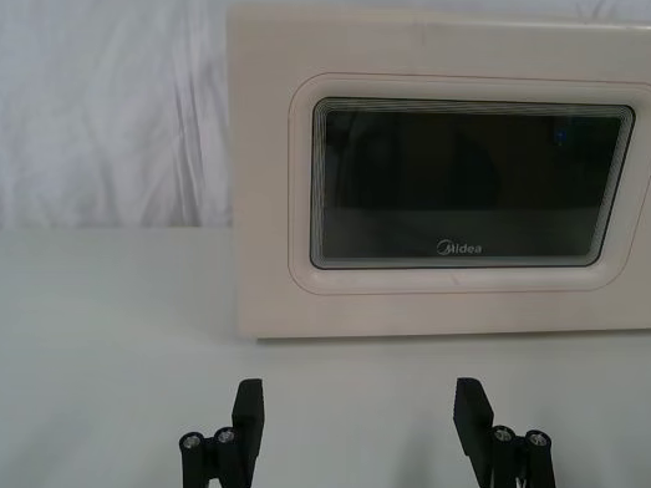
Find the distance between the point at x=585, y=384 and the camera.
Answer:
36.7 cm.
Need to know the nearer one: the point at x=513, y=29 or the point at x=91, y=370.
Answer:
Should be the point at x=513, y=29.
Is the point at x=184, y=354 at a shallower depth than the point at x=446, y=77? Return a boolean.
Answer:
False
Taking 50 cm as the threshold, is the point at x=254, y=207 beyond it from the camera? Return a boolean.
Answer:
False
Looking at this photo, what's the depth of the point at x=70, y=479?
Answer:
It's 29.5 cm away.
Taking depth into account, what's the distance between the point at x=585, y=384 and the point at x=254, y=207?
Answer:
27.6 cm
